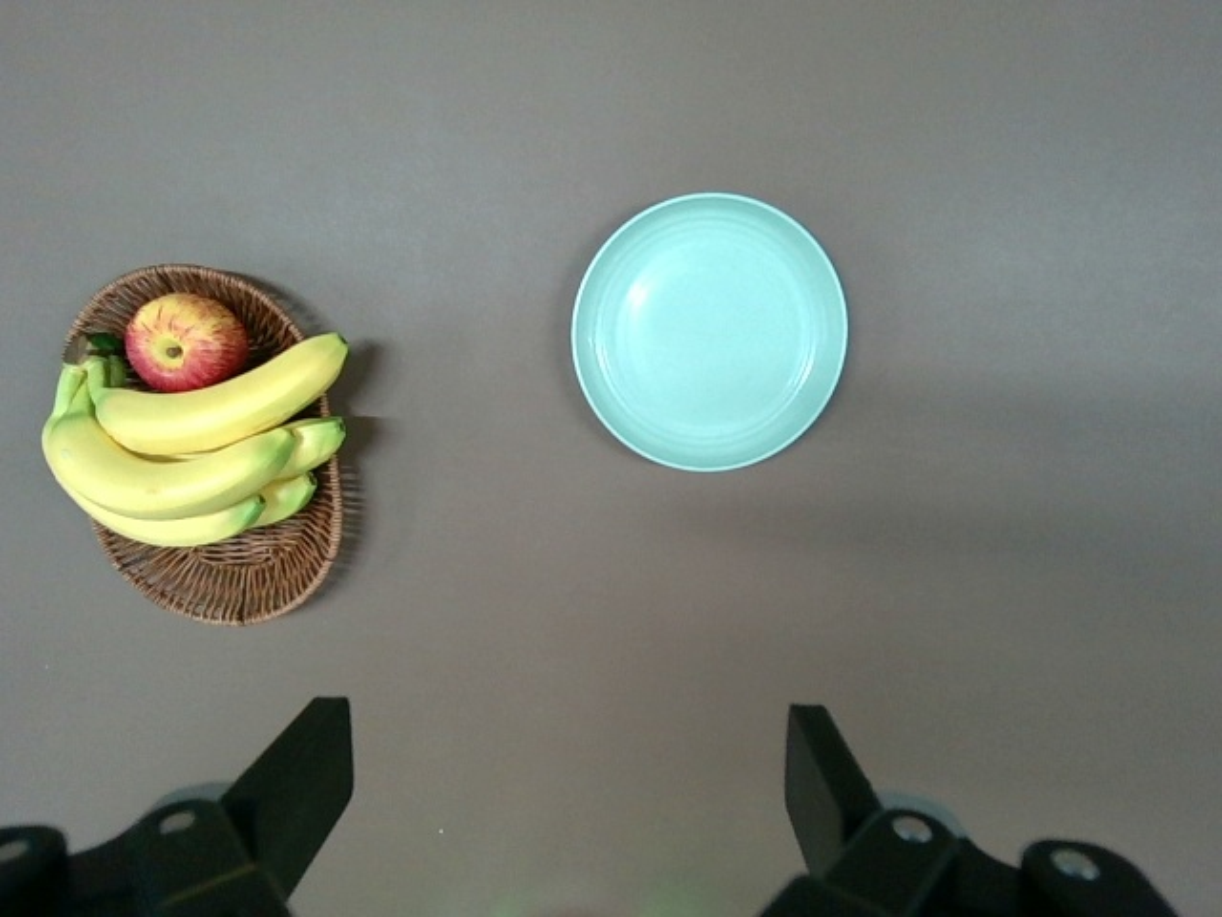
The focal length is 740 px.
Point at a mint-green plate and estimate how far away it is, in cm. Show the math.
Pixel: (711, 319)
Opposite edges: (709, 193), (709, 470)
Size in pixels = 470 - 193 = 277 px
True size ≈ 19.9 cm
Distance from the camera = focal length · true size / size in pixels = 740 · 19.9 / 277 = 53.2 cm
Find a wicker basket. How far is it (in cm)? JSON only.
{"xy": [249, 577], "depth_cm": 59.9}
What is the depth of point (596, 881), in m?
0.666
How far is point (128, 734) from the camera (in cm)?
65.2
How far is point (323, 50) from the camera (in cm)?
52.4
